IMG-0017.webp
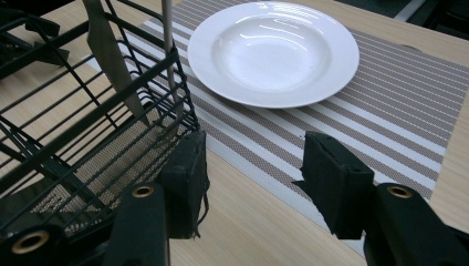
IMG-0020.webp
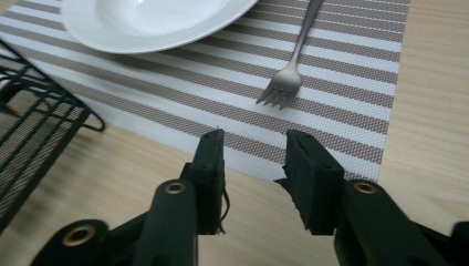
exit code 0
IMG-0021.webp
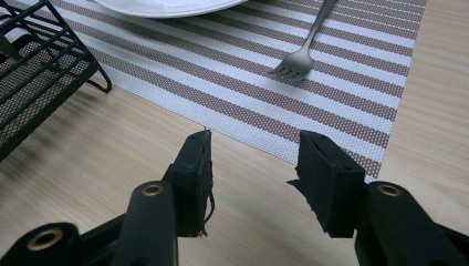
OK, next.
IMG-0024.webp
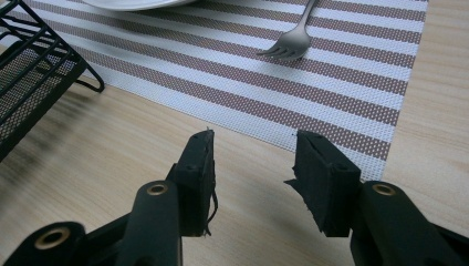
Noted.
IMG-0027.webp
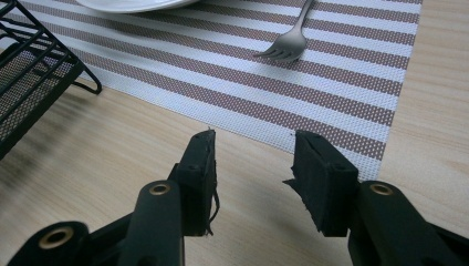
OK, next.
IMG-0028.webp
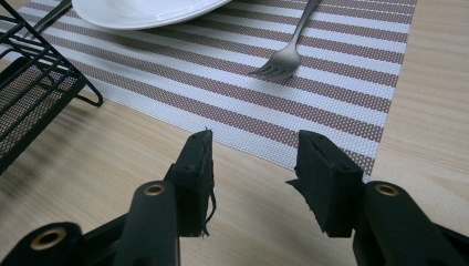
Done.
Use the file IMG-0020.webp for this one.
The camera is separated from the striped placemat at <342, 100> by 179mm.
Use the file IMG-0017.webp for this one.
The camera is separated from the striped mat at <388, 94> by 294mm.
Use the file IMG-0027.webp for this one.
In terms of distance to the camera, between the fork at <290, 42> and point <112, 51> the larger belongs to point <112, 51>.
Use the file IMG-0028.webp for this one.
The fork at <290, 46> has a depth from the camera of 192mm.
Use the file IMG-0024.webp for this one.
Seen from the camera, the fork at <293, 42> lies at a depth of 175mm.
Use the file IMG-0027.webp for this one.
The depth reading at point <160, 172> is 147mm.
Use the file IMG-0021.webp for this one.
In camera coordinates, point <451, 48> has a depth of 191mm.
